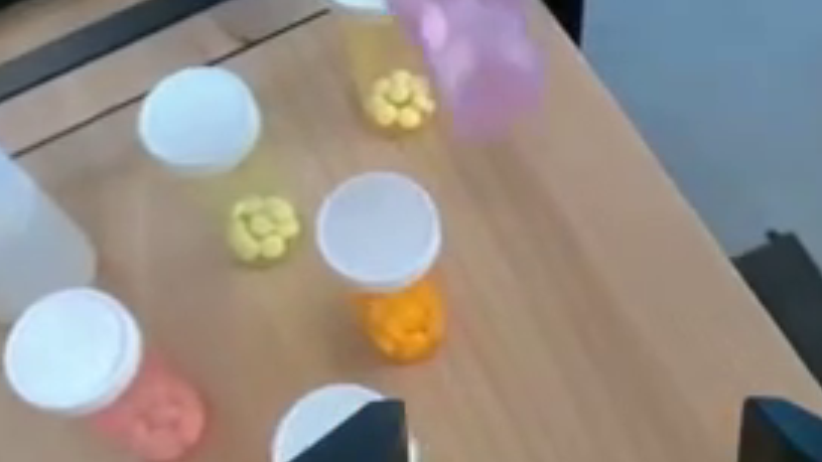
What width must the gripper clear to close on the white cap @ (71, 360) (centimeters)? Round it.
~3 centimeters.

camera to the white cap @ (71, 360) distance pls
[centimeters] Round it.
~20 centimeters.

